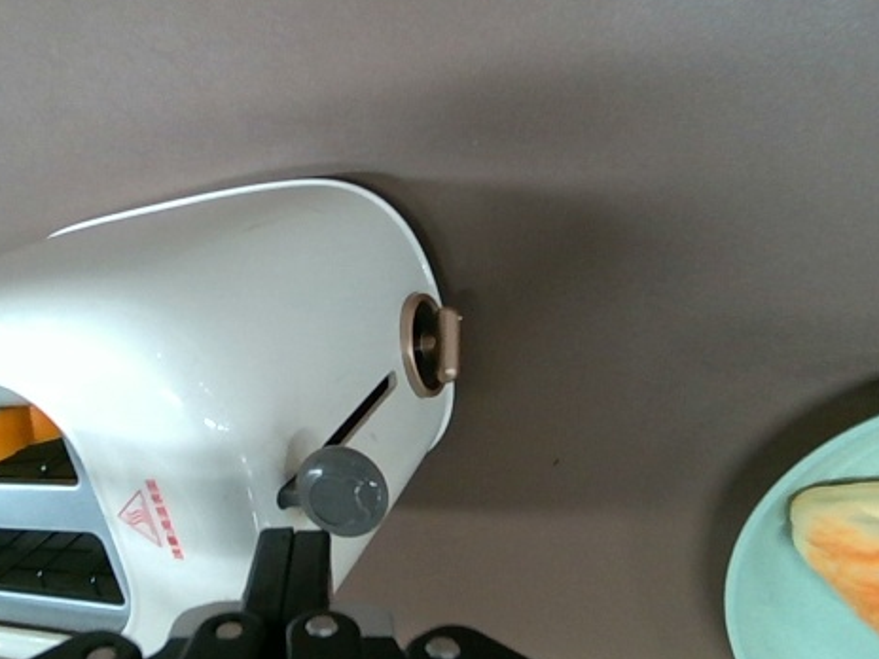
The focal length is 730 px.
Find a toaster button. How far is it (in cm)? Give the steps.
Position in the image: (343, 491)
Edges: (299, 468), (385, 513)
Span in the image = sqrt((385 - 299)**2 + (513 - 468)**2) = 97 px
Actual span ~ 2.4 cm
Distance = focal length * actual span / span in the image = 730 * 2.4 / 97 = 18.1 cm
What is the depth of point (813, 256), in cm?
25.3
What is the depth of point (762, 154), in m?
0.249
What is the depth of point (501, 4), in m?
0.267
